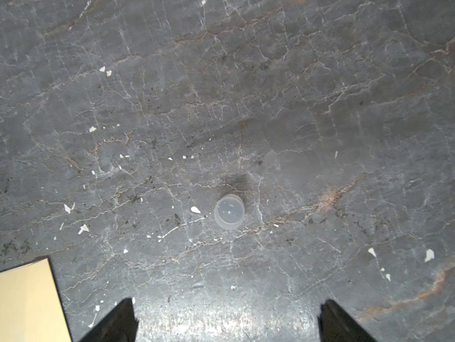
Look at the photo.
In this picture, the envelope is left of the gripper or right?
(1) right
(2) left
=> (2) left
Quick check: fingertips to the envelope, along the approach axis, how far?
(1) 89 millimetres
(2) 177 millimetres
=> (1) 89 millimetres
